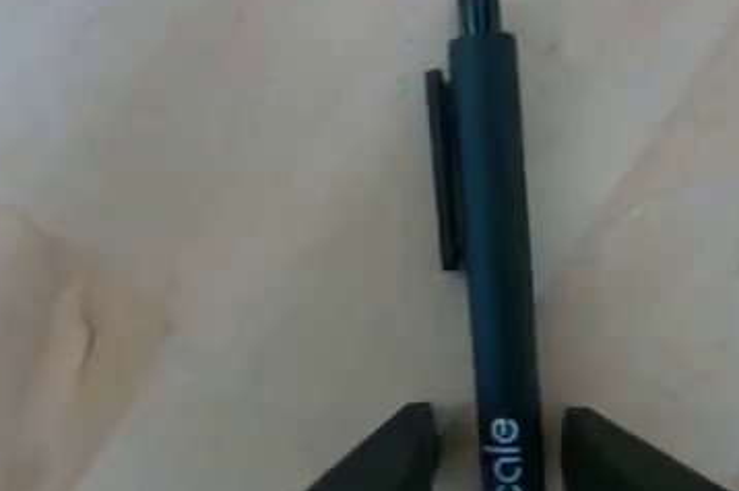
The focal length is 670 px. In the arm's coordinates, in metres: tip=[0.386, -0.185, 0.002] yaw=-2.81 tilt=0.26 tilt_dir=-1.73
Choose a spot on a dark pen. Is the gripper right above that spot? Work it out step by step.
Dark pen: pixel (490, 312)
Spot straight below the gripper: (496, 435)
Error right in the picture: about -0.005 m
Error up in the picture: about 0.022 m
Picture right, in the arm's axes = (cos(yaw), sin(yaw)) = (cos(-2.81), sin(-2.81)) = (-0.946, -0.326)
Picture up, in the arm's axes = (-sin(yaw), cos(yaw)) = (0.326, -0.946)
Move = error right * picture right + error up * picture up = -0.005 * (-0.946, -0.326) + 0.022 * (0.326, -0.946) = (0.012, -0.019) m
Goal = tip + move = (0.386, -0.185) + (0.012, -0.019) = (0.398, -0.204) m
Length of the move = sqrt(0.012^2 + (-0.019)^2) = 0.022 m
Lined up (within 0.02 m)? 0.022 >= 0.02, so no
